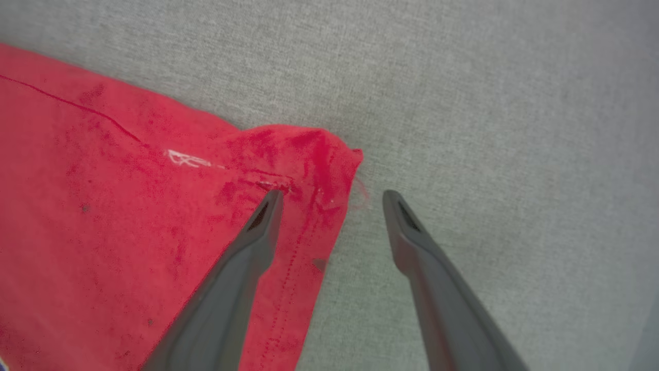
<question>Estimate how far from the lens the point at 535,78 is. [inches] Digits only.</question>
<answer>5.7</answer>
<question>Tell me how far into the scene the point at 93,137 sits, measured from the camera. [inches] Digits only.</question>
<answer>4.5</answer>
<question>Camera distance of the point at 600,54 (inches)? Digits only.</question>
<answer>6.0</answer>
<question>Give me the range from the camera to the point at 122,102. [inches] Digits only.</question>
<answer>4.5</answer>
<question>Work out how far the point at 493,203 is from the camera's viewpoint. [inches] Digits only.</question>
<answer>5.7</answer>
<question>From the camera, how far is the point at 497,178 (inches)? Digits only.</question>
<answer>5.6</answer>
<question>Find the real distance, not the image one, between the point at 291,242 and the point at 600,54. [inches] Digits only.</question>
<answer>9.0</answer>
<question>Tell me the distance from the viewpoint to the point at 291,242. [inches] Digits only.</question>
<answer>5.0</answer>
